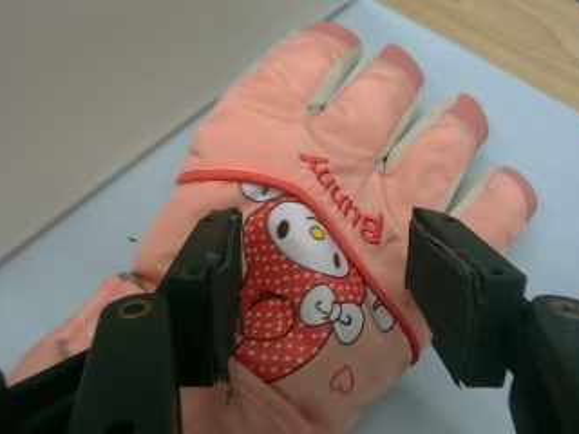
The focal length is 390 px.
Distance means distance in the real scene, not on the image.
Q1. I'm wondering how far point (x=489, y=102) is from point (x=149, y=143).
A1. 15.5 centimeters

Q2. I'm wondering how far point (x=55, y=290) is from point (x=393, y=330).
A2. 13.2 centimeters

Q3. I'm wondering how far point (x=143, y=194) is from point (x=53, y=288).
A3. 5.1 centimeters

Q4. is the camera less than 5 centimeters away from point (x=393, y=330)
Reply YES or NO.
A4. NO

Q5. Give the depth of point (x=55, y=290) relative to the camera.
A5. 15.5 centimeters

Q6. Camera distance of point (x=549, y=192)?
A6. 15.3 centimeters

